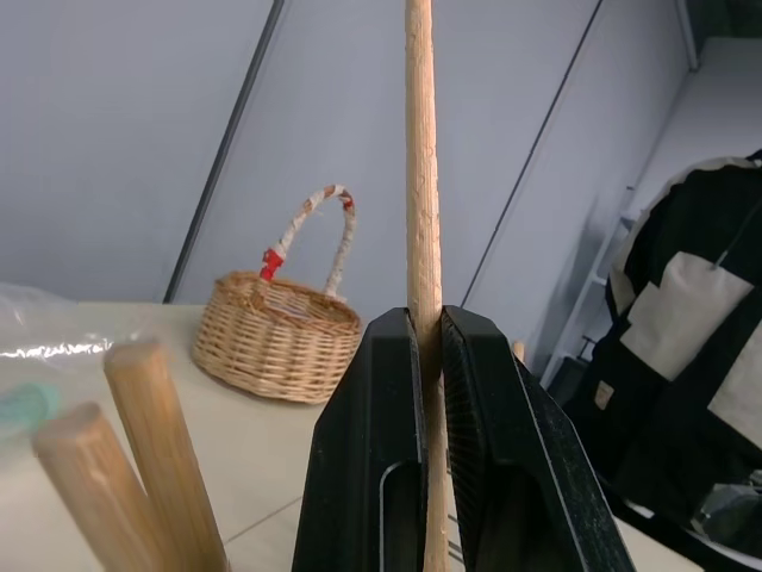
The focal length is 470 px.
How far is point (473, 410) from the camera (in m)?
0.066
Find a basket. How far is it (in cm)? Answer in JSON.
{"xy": [276, 339], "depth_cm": 49.6}
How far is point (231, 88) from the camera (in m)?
0.841
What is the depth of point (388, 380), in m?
0.068
